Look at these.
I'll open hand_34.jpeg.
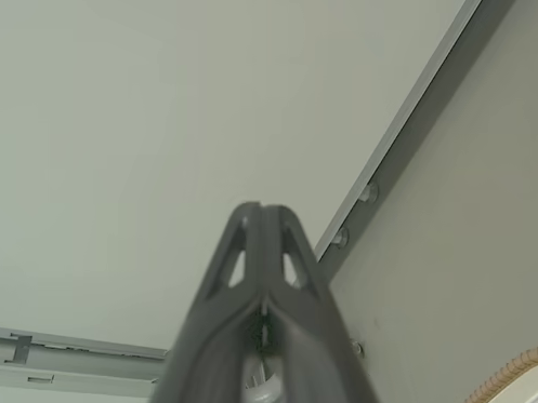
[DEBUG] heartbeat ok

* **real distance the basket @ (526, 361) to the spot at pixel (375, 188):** 19.8 inches
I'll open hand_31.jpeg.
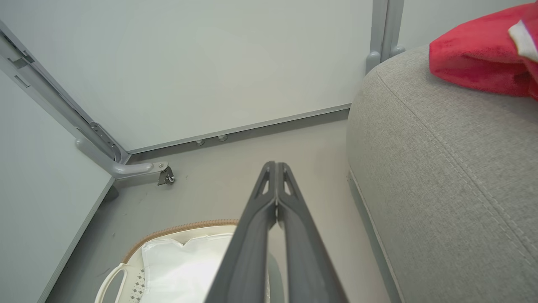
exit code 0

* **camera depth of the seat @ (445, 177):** 7.8 inches
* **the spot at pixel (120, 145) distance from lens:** 31.6 inches
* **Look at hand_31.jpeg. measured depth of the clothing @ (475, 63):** 8.0 inches
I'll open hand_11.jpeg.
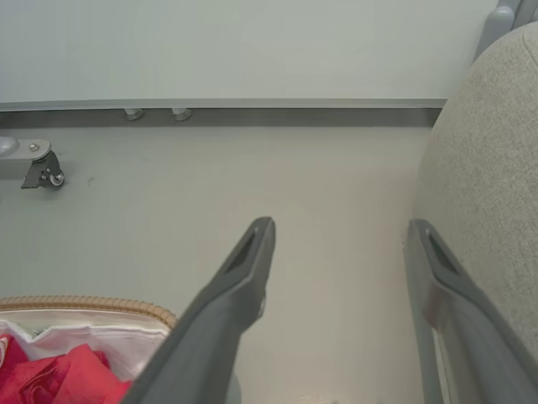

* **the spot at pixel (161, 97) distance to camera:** 25.4 inches
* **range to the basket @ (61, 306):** 13.8 inches
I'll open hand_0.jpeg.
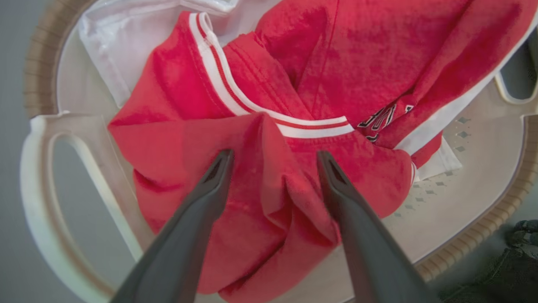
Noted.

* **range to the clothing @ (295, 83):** 6.4 inches
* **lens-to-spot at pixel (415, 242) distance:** 5.8 inches
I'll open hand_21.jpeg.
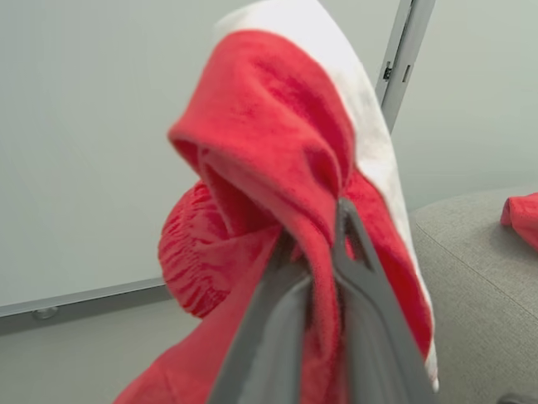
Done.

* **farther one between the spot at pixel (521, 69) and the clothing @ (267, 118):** The spot at pixel (521, 69)
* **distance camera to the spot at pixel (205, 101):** 3.3 inches
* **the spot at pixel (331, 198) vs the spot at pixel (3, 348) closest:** The spot at pixel (331, 198)
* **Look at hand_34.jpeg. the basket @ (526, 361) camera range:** 15.7 inches
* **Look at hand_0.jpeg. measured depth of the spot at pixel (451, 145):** 7.5 inches
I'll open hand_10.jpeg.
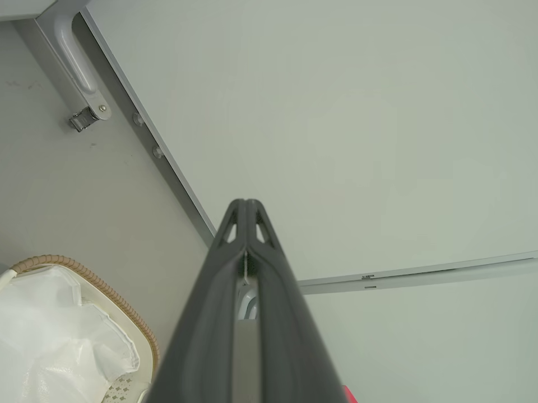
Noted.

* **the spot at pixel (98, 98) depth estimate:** 20.0 inches
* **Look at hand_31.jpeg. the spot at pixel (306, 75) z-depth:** 24.6 inches
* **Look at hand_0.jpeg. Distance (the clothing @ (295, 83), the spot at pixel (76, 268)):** 6.5 inches
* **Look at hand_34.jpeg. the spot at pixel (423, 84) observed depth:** 28.1 inches
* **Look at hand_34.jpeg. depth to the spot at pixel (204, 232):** 31.8 inches
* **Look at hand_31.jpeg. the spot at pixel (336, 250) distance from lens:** 18.1 inches
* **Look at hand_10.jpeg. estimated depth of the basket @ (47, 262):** 12.0 inches
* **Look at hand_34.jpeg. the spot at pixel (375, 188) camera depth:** 34.7 inches
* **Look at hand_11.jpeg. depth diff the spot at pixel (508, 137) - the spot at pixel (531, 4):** -8.6 inches
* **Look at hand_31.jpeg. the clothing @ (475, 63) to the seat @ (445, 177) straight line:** 4.8 inches
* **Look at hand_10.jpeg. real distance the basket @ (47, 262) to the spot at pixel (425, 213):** 30.3 inches
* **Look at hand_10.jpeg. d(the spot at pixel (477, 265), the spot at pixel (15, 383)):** 40.3 inches
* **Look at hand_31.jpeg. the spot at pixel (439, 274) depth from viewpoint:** 7.7 inches
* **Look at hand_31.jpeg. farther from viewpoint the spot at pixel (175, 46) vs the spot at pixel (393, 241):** The spot at pixel (175, 46)
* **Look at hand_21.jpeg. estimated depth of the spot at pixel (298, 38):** 3.5 inches
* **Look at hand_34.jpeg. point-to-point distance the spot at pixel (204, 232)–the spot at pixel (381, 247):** 10.9 inches
